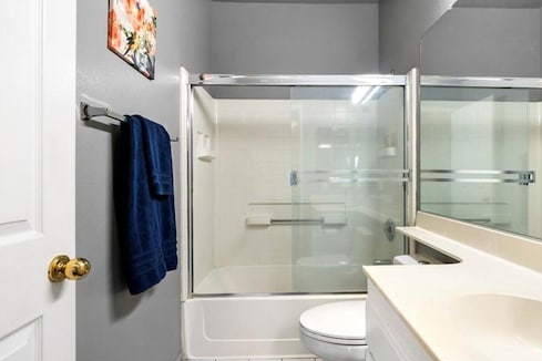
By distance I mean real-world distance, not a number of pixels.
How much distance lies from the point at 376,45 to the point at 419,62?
1.00 meters

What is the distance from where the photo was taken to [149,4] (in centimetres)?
144

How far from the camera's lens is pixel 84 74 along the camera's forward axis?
101 cm

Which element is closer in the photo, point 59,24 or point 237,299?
point 59,24

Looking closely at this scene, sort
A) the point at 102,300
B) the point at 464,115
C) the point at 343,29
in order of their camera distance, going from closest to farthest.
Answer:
the point at 102,300 < the point at 464,115 < the point at 343,29

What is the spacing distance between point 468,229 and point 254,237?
185cm

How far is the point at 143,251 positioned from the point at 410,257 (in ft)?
4.08

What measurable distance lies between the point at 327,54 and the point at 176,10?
1.31m

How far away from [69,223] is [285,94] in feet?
7.10

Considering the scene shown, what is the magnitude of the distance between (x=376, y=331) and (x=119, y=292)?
3.06 ft

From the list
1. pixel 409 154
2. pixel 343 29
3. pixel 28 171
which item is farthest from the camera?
pixel 343 29

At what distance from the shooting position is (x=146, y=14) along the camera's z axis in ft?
4.62

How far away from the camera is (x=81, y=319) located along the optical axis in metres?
0.99

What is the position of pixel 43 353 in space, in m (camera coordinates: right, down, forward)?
(-0.45, 0.35, 0.66)

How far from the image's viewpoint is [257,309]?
6.11ft

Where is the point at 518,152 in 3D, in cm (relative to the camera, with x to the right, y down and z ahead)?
(81, -9, 91)

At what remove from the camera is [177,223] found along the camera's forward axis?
6.16 feet

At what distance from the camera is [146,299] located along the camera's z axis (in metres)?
1.42

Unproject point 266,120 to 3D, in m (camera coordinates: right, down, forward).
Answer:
(-0.03, -0.54, 2.69)

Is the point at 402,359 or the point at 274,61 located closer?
the point at 402,359

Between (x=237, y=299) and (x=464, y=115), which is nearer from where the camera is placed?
(x=464, y=115)

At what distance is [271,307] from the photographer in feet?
6.09

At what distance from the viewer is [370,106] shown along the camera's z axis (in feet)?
6.24
